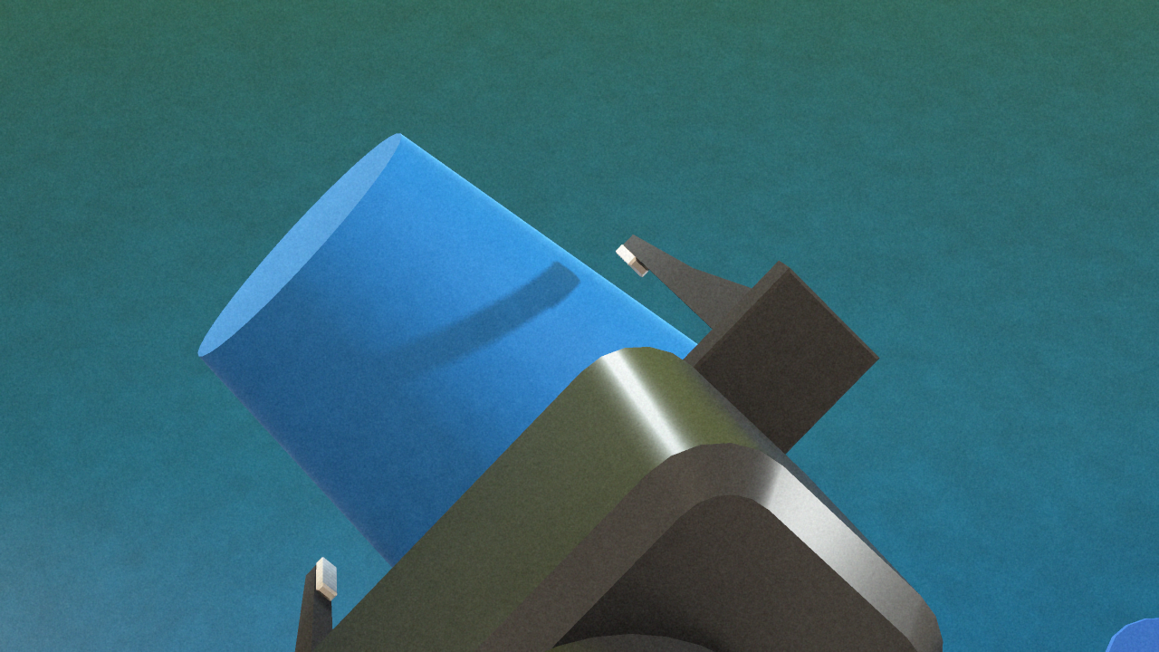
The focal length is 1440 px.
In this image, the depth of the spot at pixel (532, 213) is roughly 2.43 metres.
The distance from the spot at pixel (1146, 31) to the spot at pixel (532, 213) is 1.40 metres.
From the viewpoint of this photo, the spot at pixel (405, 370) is 0.28 metres away.
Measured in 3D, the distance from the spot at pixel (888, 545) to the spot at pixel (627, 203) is 0.83 metres.
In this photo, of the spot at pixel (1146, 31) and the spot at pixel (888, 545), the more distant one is the spot at pixel (1146, 31).
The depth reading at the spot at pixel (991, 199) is 2.47 metres.
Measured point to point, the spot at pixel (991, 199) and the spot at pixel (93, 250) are 1.50 metres apart.
